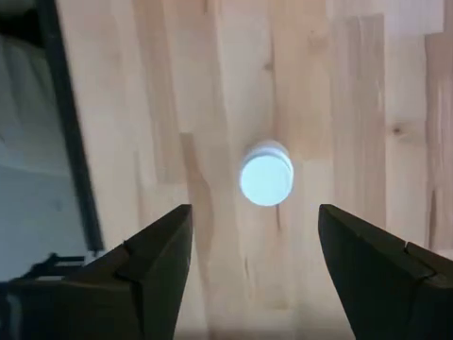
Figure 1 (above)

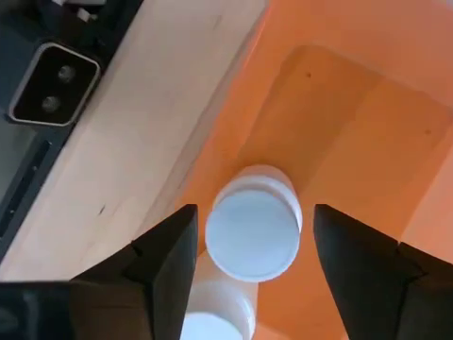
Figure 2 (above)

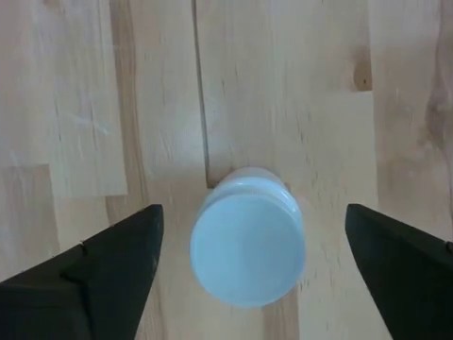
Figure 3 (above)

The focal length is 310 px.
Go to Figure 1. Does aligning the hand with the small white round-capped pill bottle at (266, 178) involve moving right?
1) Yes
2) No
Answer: 1) Yes
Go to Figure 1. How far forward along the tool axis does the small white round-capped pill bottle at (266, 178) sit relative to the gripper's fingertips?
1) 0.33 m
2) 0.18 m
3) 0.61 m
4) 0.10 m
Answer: 4) 0.10 m
